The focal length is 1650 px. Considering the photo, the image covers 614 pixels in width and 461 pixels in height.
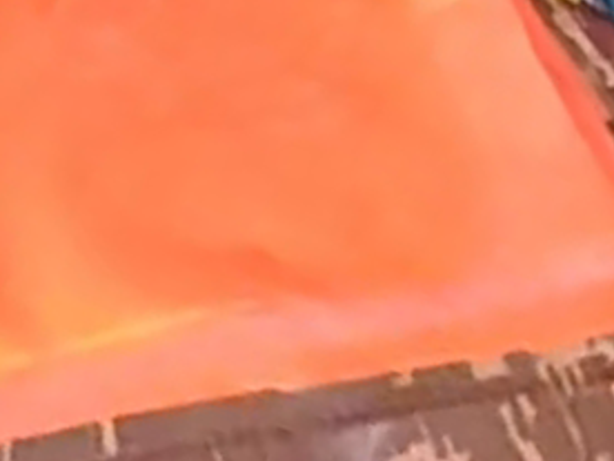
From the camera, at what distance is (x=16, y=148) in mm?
528

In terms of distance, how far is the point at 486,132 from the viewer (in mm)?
524

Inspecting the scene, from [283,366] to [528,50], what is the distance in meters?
0.164

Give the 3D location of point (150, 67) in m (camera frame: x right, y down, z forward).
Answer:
(-0.053, -0.056, 0.569)

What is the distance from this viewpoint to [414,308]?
0.465m

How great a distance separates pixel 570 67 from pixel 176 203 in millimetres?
142

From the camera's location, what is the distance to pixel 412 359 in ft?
1.473

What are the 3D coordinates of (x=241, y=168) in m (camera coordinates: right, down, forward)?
(-0.020, -0.020, 0.521)

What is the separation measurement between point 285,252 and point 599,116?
0.115 m

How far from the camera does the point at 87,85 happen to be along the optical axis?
0.559m

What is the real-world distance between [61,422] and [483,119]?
17.1 cm

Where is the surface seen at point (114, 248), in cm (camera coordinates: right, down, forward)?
(-5.6, 0.5, 49.0)

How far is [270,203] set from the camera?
0.506 m

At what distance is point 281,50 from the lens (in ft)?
1.880

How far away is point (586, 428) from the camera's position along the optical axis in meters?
0.420

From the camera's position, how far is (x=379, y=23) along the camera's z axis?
0.577m

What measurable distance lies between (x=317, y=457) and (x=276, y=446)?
1.1cm
